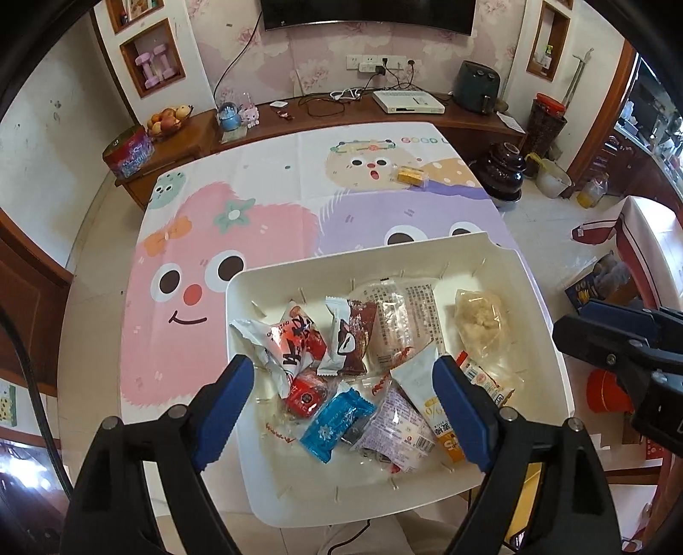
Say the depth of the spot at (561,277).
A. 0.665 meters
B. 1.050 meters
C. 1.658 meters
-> B
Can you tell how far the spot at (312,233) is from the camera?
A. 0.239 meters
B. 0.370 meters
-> B
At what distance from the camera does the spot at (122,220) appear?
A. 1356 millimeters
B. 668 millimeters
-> A
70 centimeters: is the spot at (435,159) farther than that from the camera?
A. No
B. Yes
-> A
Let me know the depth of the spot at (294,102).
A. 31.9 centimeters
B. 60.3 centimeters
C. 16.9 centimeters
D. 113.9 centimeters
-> D
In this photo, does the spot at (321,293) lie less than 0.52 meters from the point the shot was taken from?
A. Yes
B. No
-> A
